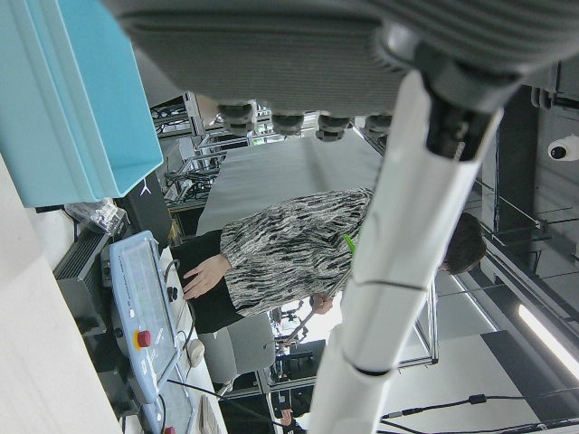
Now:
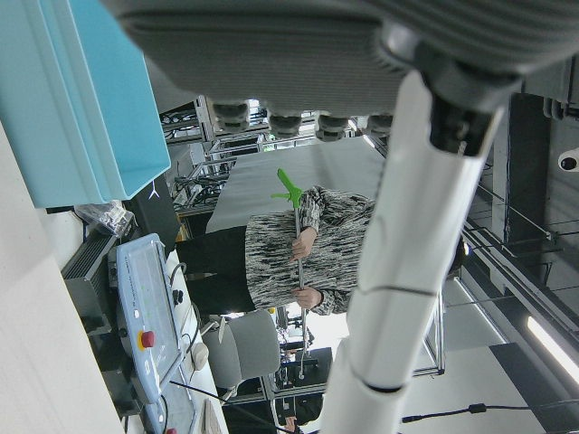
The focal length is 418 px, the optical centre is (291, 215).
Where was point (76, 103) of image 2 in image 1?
[64, 98]
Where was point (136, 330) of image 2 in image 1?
[131, 330]
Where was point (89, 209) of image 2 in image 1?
[79, 207]
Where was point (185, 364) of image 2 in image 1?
[181, 362]
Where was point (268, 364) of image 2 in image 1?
[263, 359]
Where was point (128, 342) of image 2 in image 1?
[124, 342]
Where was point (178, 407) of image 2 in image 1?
[176, 405]
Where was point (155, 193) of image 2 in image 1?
[146, 189]
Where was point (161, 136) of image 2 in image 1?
[153, 132]
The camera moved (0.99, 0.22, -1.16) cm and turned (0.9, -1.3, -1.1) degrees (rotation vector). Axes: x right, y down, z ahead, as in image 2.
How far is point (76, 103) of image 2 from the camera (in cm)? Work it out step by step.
Match in image 1: (64, 98)
Lens distortion: small
Without the rotation = (64, 98) rotated by (-0.9, 1.3, 1.1) degrees = (79, 102)
Shift in x = 79 − 76 = 3 px, too small to triangulate
Estimated depth ≈ 51.2 cm
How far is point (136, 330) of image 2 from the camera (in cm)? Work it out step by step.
Match in image 1: (131, 330)
Lens distortion: small
Without the rotation = (131, 330) rotated by (-0.9, 1.3, 1.1) degrees = (139, 333)
Shift in x = 139 − 136 = 3 px, too small to triangulate
Estimated depth ≈ 73.7 cm
